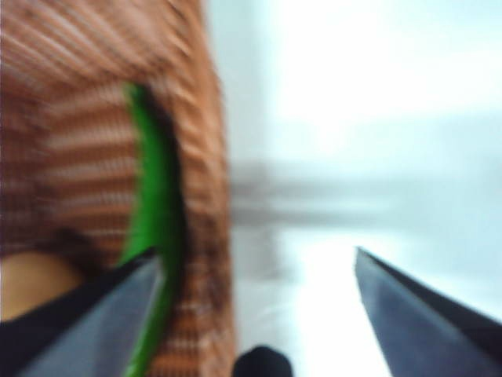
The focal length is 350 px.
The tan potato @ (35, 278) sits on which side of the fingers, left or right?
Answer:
left
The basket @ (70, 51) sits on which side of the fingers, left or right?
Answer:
left
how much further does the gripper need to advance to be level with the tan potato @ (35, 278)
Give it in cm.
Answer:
3.9
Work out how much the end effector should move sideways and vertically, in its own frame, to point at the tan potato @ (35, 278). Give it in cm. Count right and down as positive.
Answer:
[-11.4, 3.8]
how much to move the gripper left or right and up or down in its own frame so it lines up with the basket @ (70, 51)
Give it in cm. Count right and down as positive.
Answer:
[-10.6, -7.1]
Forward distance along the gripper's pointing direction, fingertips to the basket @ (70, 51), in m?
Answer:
0.102
